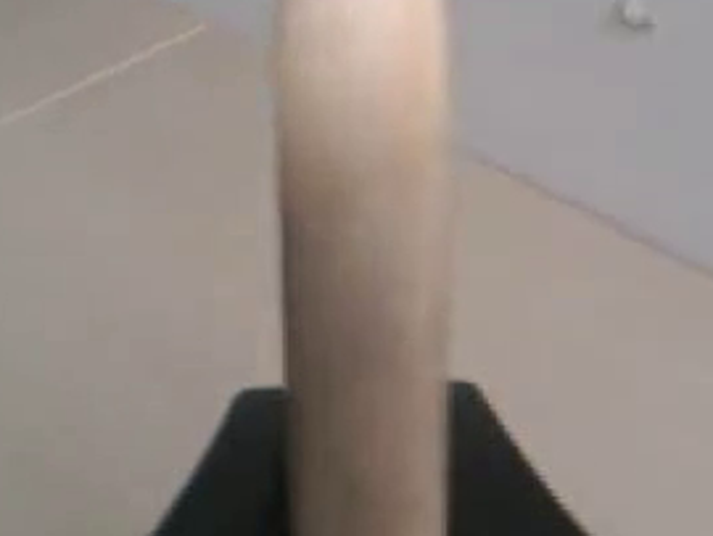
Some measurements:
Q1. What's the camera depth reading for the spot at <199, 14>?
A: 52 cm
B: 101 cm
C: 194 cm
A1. B: 101 cm

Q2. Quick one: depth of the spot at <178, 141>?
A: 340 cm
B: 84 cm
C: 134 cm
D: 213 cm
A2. B: 84 cm

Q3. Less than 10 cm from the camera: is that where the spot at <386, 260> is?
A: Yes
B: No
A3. A: Yes

